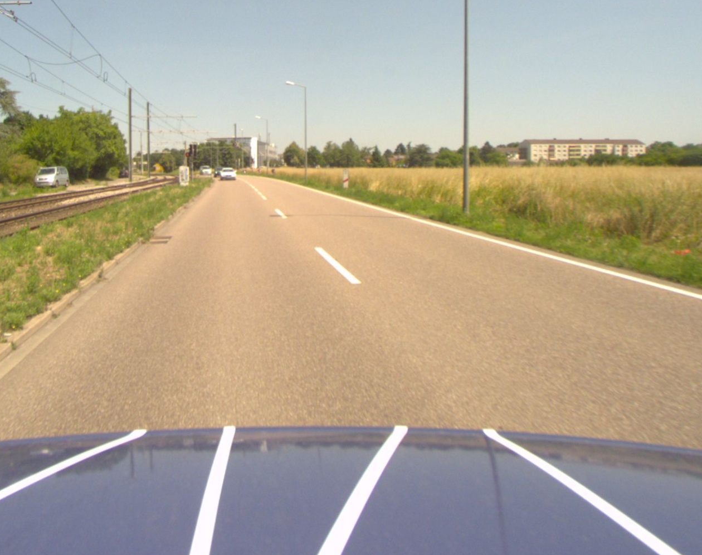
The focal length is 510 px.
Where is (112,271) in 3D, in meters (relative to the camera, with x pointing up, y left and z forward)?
(0.03, 3.87, 7.72)

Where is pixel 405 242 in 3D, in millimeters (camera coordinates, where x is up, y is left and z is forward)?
(792, -1038, 11548)

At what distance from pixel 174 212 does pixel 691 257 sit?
1291 cm

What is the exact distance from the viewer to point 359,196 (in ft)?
77.3

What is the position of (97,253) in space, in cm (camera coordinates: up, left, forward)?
(30, 411, 764)

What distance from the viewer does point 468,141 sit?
46.5ft

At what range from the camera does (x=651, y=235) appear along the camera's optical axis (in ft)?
33.9

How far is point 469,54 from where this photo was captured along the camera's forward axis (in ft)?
45.0

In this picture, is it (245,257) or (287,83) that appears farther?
(287,83)

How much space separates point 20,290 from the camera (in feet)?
18.8

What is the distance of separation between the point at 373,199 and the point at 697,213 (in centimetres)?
1307

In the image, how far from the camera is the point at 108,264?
7.83 m

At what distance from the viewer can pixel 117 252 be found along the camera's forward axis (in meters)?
8.41

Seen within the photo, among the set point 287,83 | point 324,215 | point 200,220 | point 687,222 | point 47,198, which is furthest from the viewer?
point 287,83

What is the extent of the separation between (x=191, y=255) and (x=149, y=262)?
98 cm

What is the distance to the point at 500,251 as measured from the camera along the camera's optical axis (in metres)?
10.6

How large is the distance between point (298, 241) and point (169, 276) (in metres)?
4.21

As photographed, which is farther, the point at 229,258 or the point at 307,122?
the point at 307,122

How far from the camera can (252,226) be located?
1417cm

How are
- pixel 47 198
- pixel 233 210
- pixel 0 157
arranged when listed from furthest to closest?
pixel 0 157 > pixel 47 198 > pixel 233 210

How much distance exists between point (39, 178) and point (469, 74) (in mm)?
38534

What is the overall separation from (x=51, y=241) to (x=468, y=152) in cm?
1066

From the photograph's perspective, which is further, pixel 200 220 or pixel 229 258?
pixel 200 220
